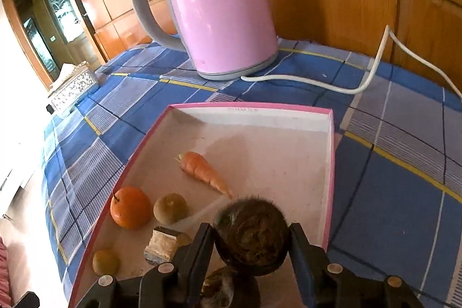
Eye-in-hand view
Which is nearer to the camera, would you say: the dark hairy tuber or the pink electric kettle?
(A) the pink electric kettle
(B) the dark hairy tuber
(B)
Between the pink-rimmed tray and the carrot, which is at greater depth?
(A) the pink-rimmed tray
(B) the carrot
(B)
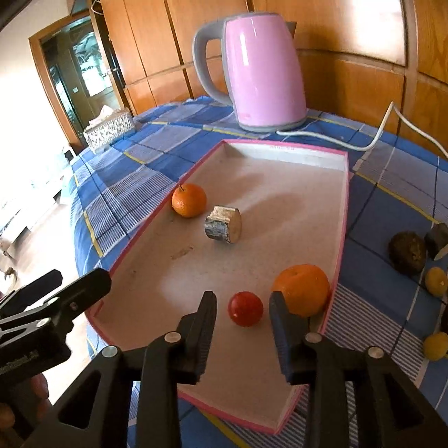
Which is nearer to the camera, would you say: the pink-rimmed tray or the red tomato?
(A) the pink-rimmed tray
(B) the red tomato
(B)
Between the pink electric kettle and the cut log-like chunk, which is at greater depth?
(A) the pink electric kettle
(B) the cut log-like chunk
(A)
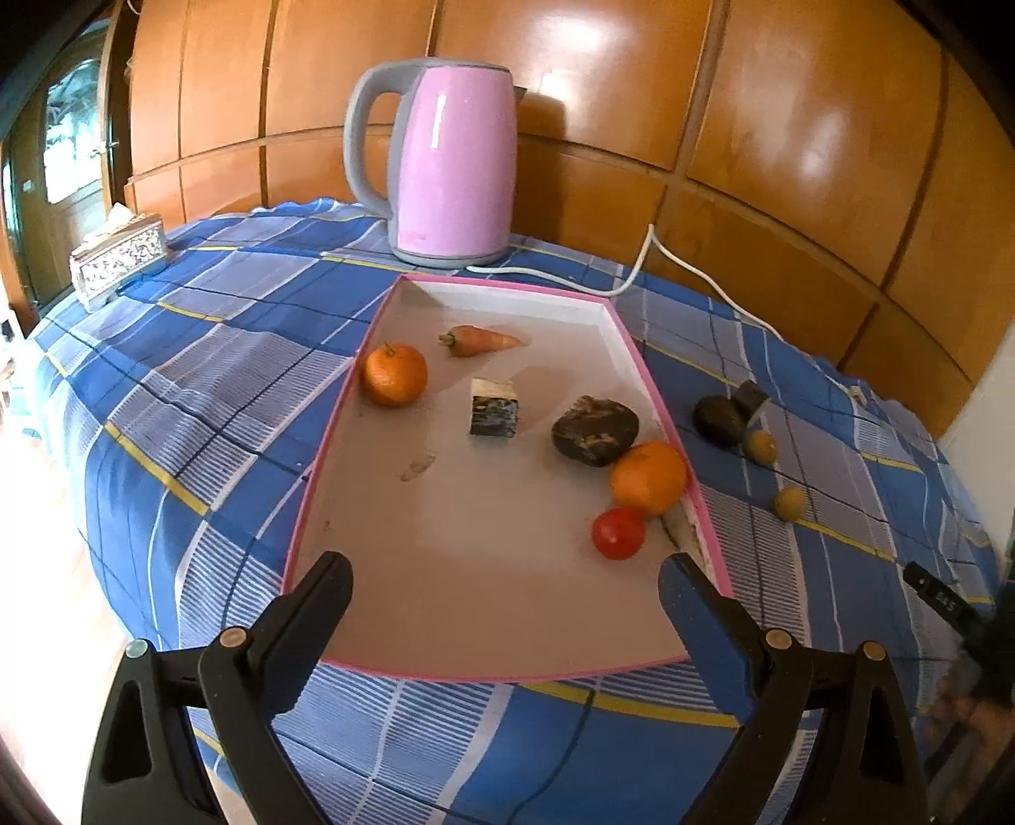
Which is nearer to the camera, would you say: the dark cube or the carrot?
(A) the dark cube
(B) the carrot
(A)
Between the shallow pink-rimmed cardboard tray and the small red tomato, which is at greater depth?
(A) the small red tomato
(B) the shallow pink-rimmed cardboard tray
(B)
